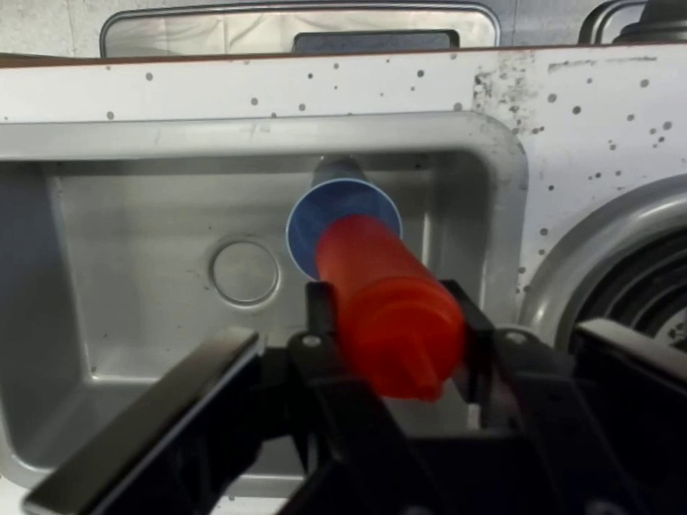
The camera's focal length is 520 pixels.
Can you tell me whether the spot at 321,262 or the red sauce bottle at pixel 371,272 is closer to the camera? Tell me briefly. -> I'd say the red sauce bottle at pixel 371,272.
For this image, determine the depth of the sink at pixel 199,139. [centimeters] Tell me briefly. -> About 20.7 cm.
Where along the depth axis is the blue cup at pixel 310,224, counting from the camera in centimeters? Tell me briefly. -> Somewhere near 22.3 cm.
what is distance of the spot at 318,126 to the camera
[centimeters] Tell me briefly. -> Roughly 20.5 cm from the viewpoint.
